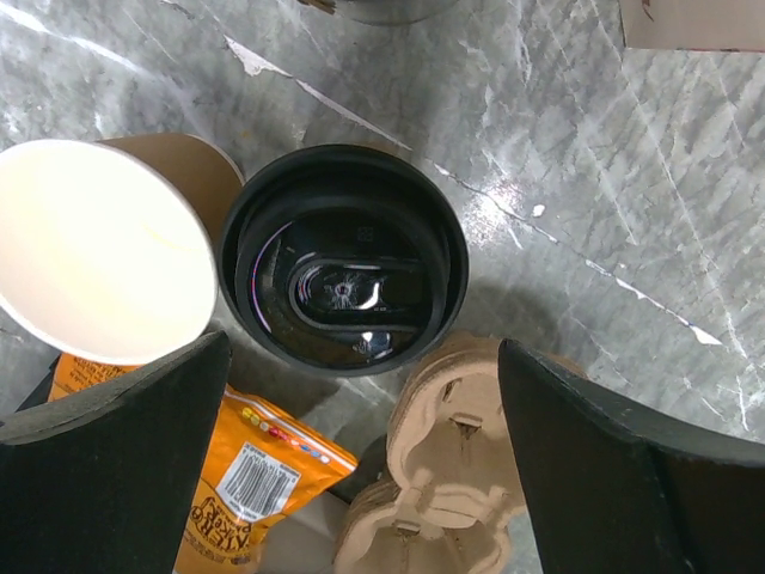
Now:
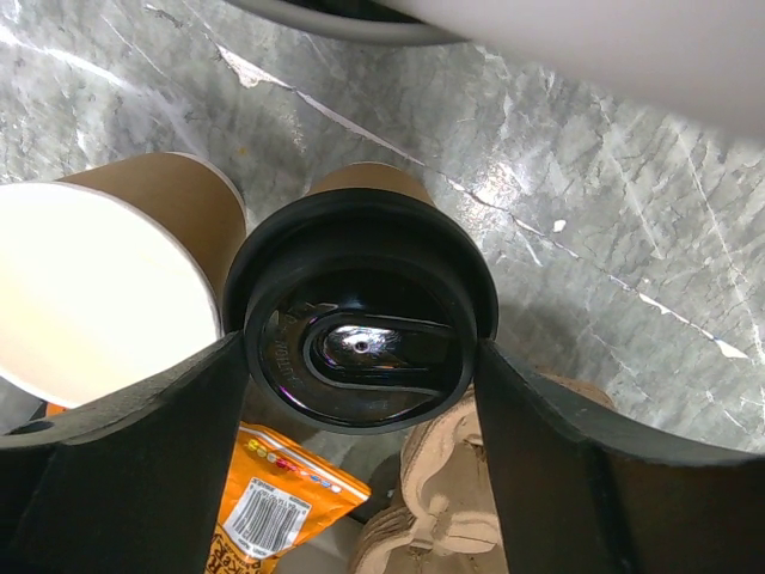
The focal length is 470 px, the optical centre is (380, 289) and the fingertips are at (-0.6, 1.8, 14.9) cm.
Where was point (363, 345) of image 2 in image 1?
[344, 288]
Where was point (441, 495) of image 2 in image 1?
[425, 469]
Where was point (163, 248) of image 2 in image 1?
[167, 208]
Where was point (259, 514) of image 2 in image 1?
[251, 478]
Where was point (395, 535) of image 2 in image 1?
[380, 506]
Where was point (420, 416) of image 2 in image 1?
[398, 357]
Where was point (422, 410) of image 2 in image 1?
[399, 350]
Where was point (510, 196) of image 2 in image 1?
[492, 181]
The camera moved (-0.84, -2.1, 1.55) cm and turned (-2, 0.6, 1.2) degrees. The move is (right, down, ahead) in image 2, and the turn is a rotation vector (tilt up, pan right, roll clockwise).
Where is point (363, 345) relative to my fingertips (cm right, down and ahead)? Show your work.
Match in image 1: (344, 288)
Lens distortion: small
Without the rotation = (344, 288) rotated by (2, -0.6, -1.2) degrees = (339, 272)
Shift in y = 272 − 345 = -73 px
Pixels from centre = 272 − 289 = -17 px
Depth = (focal length × move down − pixels from centre × move ahead) / shift = (470 × (-2.1) − (-17) × 1.55) / (-73) = (-987 − (-26.35)) / (-73) = -960.65 / (-73) = 13.2 cm
Right of the camera = (x − centre x) × depth / focal length = (363 − 380) × 13.2 / 470 = -0.5 cm
Down from the camera = (y − centre y) × depth / focal length = (345 − 289) × 13.2 / 470 = 1.6 cm
From the fingertips = (right, down, depth) − fingertips = (-0.5, 1.6, 13.2) − (-0.6, 1.8, 14.9) = (0.1, -0.2, -1.7) cm
If I closed now, would that point be between the fingertips? maybe
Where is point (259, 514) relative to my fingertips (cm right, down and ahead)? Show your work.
Match in image 1: (251, 478)
Lens distortion: small
Without the rotation = (251, 478) rotated by (2, -0.6, -1.2) degrees = (251, 462)
Shift in y = 462 − 514 = -52 px
Pixels from centre = 462 − 289 = 173 px
Depth = (focal length × move down − pixels from centre × move ahead) / shift = (470 × (-2.1) − 173 × 1.55) / (-52) = (-987 − 268.15) / (-52) = -1255.15 / (-52) = 24.1 cm
Right of the camera = (x − centre x) × depth / focal length = (259 − 380) × 24.1 / 470 = -6.2 cm
Down from the camera = (y − centre y) × depth / focal length = (514 − 289) × 24.1 / 470 = 11.5 cm
From the fingertips = (right, down, depth) − fingertips = (-6.2, 11.5, 24.1) − (-0.6, 1.8, 14.9) = (-5.6, 9.7, 9.2) cm
If I closed now, would that point be between the fingertips? no
